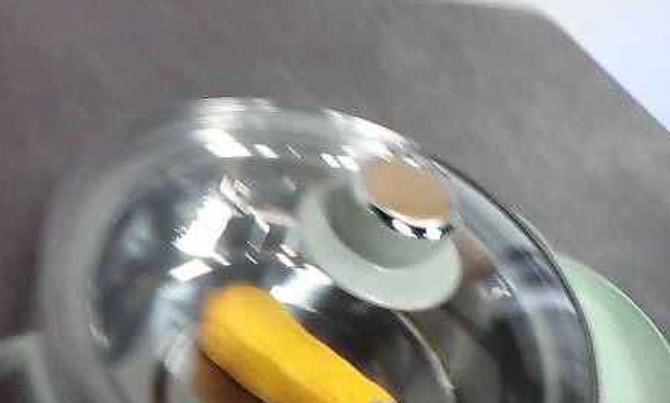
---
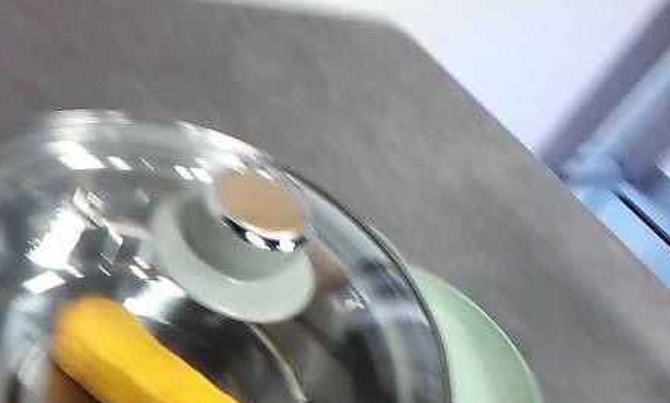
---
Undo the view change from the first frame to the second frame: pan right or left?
left
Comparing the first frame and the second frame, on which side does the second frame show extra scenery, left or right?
right
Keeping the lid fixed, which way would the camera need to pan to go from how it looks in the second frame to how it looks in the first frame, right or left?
left
